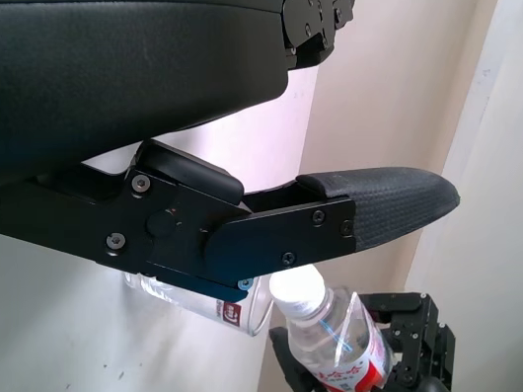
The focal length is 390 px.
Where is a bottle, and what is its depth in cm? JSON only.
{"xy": [336, 343], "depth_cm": 23.4}
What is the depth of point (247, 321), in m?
0.245
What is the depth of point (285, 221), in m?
0.096
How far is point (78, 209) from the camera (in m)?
0.085
